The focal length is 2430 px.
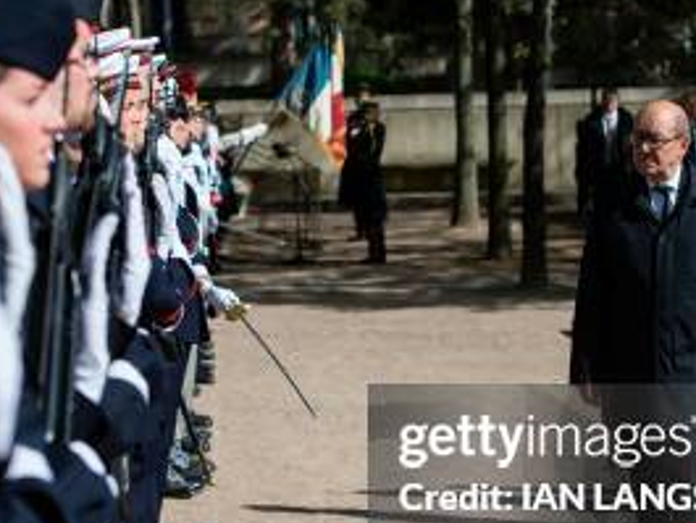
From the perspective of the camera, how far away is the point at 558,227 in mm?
34957

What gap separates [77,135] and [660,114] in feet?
15.1

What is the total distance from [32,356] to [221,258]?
27233 mm

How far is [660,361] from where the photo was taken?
10311mm

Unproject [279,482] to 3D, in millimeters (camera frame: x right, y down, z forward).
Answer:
(-382, 1236, 13603)

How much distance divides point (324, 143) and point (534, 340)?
8.82m

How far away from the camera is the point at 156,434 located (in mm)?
7863

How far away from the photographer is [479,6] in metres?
42.8

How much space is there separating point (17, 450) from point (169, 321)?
5.05 m

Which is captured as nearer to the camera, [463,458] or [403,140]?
[463,458]

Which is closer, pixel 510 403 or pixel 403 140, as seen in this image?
pixel 510 403

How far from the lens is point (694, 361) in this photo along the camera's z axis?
408 inches

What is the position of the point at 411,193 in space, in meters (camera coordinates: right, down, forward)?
(1.15, -1.25, 44.73)

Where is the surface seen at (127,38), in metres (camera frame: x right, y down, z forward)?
(-0.75, -0.75, 8.19)

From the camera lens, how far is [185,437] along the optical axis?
1426cm

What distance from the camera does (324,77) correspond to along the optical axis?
28814 mm

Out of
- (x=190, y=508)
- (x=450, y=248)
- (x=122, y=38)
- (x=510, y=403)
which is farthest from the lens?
(x=450, y=248)

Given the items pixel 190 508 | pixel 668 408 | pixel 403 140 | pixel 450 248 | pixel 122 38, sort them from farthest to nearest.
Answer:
pixel 403 140 → pixel 450 248 → pixel 190 508 → pixel 668 408 → pixel 122 38

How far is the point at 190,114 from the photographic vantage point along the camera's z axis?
59.1 feet

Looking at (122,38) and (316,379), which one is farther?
(316,379)

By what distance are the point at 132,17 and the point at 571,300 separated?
19983mm

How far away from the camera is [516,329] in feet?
69.8

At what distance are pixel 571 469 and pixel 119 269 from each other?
824cm
